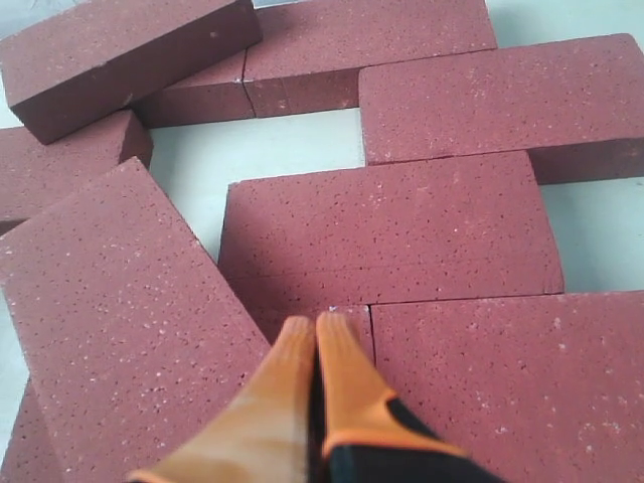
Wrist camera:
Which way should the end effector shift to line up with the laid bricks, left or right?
Right, that's it.
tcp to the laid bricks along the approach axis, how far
Roughly 22.5 cm.
